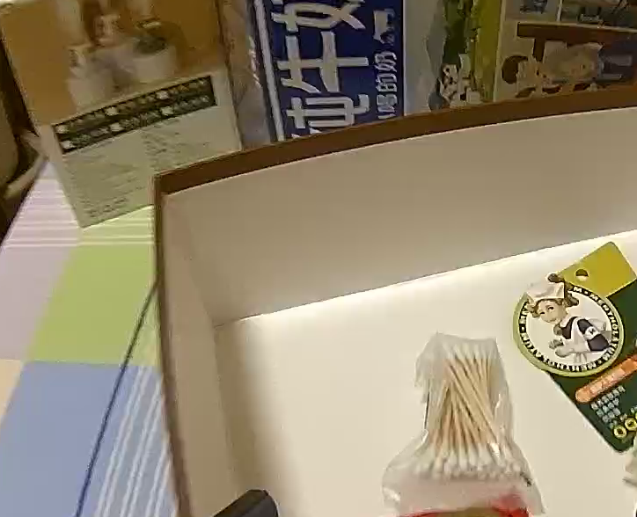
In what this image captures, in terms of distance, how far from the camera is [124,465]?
0.329m

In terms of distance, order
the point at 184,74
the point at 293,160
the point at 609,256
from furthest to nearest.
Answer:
the point at 184,74, the point at 609,256, the point at 293,160

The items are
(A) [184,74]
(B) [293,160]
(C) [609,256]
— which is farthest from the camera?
(A) [184,74]

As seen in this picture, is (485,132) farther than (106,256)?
No

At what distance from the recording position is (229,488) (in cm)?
27.0

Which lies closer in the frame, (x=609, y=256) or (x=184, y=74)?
(x=609, y=256)

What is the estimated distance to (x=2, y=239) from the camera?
1250 millimetres

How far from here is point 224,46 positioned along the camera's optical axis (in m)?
0.397

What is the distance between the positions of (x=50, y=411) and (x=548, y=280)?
11.91 inches

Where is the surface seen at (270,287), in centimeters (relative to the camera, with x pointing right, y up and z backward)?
(-2.7, -1.5, -36.5)

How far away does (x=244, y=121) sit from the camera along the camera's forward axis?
0.467m

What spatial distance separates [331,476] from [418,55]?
0.252 meters

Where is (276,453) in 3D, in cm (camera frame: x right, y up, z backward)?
(-2.3, -9.7, -32.2)

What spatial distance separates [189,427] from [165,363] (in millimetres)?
25

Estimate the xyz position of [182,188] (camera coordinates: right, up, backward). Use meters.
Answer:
(-0.065, 0.034, -0.306)

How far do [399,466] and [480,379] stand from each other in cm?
6.0

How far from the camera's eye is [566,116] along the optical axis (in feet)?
1.038

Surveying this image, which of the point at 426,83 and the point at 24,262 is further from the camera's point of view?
the point at 24,262

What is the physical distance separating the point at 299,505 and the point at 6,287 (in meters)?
0.268

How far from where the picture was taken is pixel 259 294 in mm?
368

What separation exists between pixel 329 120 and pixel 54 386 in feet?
0.797

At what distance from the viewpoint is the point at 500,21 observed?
364 millimetres

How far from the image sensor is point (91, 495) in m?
0.319
